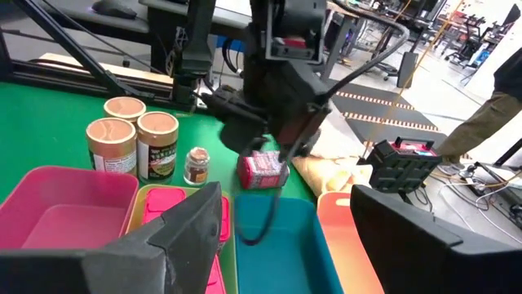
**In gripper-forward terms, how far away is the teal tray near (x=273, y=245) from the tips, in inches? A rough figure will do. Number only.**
9

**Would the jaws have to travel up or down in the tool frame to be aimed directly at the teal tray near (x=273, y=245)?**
down

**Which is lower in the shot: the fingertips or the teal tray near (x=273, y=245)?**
the teal tray near (x=273, y=245)

